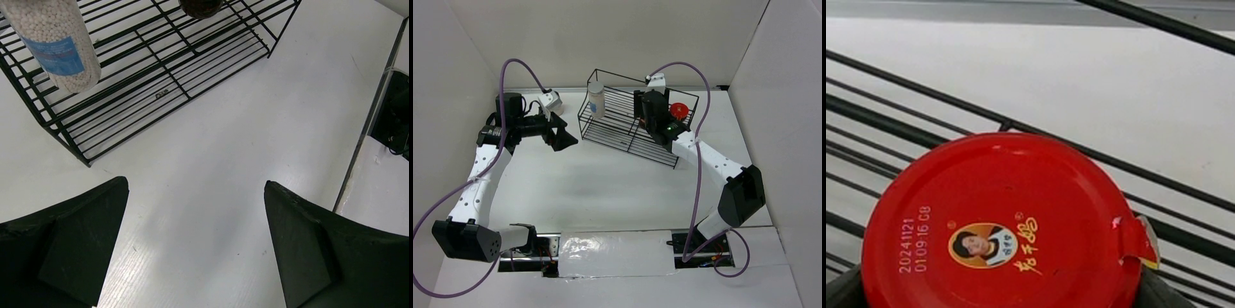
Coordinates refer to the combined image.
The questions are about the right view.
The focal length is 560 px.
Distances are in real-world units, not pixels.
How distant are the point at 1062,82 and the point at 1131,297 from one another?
37.7cm

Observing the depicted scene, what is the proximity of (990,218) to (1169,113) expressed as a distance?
0.38 m

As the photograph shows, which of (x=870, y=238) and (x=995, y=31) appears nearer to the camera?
(x=870, y=238)

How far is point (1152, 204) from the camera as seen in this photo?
17.16 inches

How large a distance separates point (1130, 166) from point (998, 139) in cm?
31.0

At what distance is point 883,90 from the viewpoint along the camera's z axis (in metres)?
0.48

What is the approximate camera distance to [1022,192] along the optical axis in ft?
0.44

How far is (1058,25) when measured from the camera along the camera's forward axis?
0.52 metres

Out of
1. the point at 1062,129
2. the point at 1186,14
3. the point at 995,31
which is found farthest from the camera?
the point at 1186,14

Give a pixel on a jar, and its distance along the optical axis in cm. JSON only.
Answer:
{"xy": [1004, 254], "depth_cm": 12.6}

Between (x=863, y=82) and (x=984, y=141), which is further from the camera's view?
(x=863, y=82)

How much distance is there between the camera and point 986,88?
19.00 inches

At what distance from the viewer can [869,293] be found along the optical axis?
123 millimetres

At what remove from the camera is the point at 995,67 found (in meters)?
0.49

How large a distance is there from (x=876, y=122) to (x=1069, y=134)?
29.6cm

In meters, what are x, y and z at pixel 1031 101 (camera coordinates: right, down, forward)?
(0.000, -0.044, 0.478)

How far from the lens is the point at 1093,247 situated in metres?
0.13

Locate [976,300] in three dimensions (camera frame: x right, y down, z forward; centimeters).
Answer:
(-1.2, 3.2, 12.0)
